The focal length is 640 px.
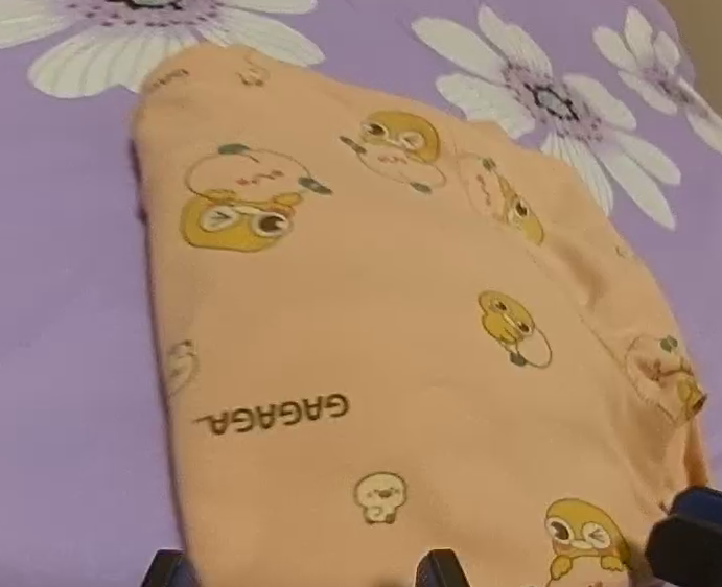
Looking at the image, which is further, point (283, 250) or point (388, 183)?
point (388, 183)

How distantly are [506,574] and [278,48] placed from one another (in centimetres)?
31.2

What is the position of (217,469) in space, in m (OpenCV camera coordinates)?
(-0.033, 0.040, 0.141)

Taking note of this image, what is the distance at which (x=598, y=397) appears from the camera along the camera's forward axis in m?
0.193

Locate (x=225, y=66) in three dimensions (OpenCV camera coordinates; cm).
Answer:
(-5.3, -9.4, 24.8)

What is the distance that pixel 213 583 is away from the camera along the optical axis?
0.422 feet

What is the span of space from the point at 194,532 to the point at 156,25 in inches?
11.90

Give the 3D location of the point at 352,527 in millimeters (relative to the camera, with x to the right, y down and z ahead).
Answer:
(-2, 53, 139)

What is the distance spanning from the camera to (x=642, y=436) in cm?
19.4

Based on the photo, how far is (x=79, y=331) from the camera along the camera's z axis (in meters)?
0.172

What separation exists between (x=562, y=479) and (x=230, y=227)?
121 mm

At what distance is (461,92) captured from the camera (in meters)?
0.395

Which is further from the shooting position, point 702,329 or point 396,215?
point 702,329

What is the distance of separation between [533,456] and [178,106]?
175 mm

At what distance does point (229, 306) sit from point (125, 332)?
35 mm

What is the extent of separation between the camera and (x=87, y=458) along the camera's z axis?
145 millimetres

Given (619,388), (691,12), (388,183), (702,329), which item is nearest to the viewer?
(619,388)

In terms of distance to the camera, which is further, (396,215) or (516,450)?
(396,215)

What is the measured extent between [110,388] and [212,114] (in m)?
0.112

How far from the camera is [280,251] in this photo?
0.604 ft

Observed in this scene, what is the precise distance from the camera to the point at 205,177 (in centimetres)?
20.1

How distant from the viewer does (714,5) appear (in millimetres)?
1049

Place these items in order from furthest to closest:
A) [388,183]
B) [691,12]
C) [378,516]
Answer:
1. [691,12]
2. [388,183]
3. [378,516]
